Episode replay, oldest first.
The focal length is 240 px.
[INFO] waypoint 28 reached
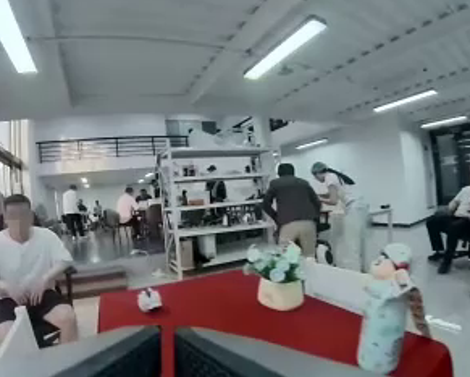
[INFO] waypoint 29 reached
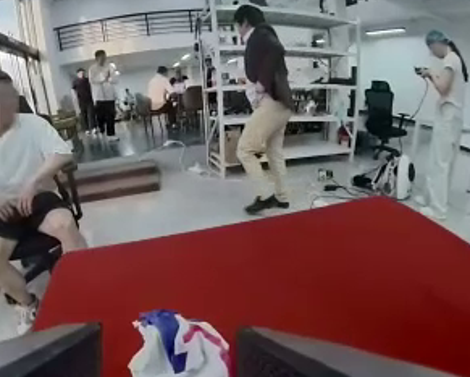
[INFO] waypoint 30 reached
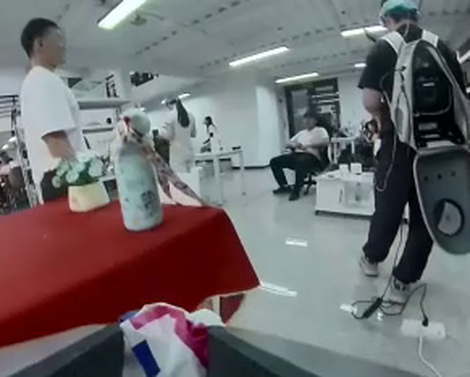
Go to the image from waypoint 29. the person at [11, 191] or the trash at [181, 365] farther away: person
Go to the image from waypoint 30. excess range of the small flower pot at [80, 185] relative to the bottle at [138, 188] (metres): 0.20
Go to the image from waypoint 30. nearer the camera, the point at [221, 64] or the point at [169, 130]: point at [169, 130]
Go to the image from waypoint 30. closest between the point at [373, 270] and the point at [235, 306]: point at [235, 306]
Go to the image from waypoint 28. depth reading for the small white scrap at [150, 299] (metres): 0.61
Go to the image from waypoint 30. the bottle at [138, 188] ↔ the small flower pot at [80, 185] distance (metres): 0.33
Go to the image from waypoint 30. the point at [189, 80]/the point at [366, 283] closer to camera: point at [366, 283]
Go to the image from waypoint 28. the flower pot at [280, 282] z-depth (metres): 0.64
